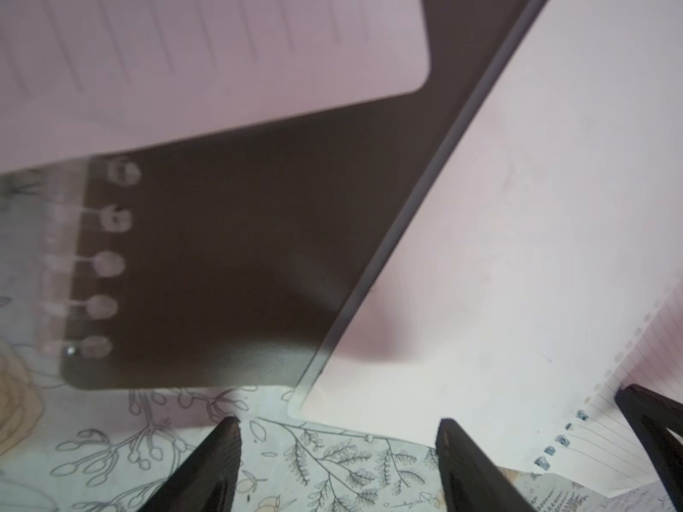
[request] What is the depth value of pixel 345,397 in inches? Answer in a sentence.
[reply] It's 4.5 inches away.
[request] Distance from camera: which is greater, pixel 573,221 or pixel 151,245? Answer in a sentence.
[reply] Pixel 573,221 lies farther out.
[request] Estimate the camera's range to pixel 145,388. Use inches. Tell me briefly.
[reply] Roughly 3.4 inches from the viewpoint.
